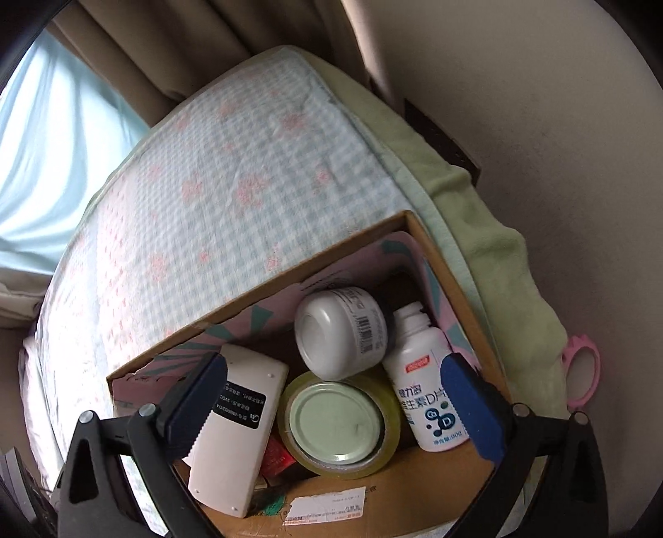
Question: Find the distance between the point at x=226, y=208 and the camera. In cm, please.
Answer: ~28 cm.

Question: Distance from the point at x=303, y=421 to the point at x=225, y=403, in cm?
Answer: ~6 cm.

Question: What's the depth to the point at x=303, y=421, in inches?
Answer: ~7 in.

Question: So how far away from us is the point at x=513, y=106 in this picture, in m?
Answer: ~0.20 m.

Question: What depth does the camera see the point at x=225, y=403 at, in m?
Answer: ~0.17 m.

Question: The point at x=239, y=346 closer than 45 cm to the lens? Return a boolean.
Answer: True

